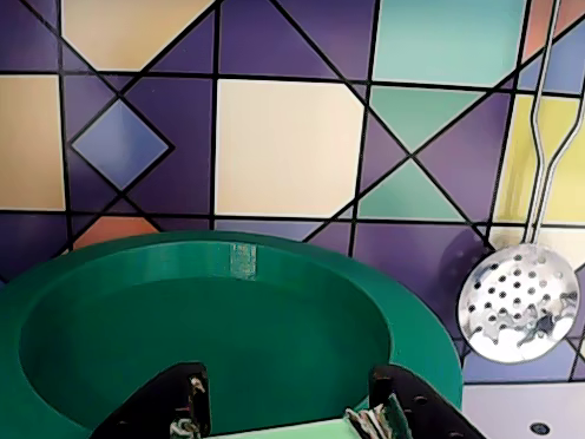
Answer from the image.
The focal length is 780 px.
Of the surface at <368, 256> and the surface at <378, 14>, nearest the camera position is the surface at <378, 14>.
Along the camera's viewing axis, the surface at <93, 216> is 305 mm out.
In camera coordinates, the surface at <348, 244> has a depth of 322 mm.
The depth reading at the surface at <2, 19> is 267 mm.
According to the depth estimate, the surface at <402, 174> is 309 mm from the camera.
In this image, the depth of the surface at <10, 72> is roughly 276 mm.
